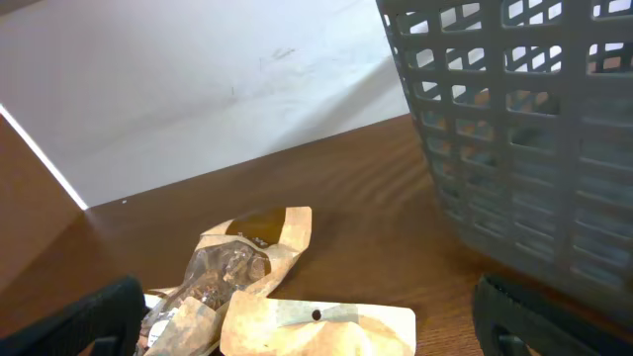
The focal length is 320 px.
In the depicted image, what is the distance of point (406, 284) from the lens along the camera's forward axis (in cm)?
29.1

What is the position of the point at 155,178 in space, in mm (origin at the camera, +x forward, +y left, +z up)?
(666, 335, 1)

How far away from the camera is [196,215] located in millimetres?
520

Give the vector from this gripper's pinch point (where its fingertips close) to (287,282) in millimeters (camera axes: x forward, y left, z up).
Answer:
(241, 30, -75)

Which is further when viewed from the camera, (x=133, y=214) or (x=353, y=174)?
(x=133, y=214)

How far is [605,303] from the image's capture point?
200 mm

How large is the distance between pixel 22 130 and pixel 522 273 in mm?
824

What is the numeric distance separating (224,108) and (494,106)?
0.51 m

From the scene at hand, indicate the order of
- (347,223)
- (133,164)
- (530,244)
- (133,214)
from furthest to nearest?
(133,164)
(133,214)
(347,223)
(530,244)

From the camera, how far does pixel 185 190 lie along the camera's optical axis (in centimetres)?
61.4

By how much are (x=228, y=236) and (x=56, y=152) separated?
526mm

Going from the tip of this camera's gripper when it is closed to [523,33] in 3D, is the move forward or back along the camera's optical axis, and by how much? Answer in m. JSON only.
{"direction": "forward", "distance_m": 0.040}

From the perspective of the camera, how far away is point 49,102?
22.92 inches

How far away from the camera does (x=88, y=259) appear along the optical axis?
0.50 meters

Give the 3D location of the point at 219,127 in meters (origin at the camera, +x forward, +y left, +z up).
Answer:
(0.614, 0.187, 0.099)

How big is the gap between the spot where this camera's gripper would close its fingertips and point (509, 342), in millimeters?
50

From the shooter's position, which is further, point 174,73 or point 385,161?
point 174,73

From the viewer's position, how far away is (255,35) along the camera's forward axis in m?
0.54

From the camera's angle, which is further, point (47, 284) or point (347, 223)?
point (47, 284)

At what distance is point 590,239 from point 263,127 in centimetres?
52.3

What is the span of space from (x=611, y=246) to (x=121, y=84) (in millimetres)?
678

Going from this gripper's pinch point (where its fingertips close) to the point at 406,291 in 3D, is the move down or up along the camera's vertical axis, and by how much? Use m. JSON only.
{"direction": "down", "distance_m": 0.066}

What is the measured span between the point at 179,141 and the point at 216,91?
0.428 feet

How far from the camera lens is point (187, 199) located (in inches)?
22.93

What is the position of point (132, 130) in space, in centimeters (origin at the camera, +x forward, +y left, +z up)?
(61.3, 35.5, 9.4)

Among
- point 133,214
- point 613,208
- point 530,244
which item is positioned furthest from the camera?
point 133,214

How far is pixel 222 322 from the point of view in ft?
0.94
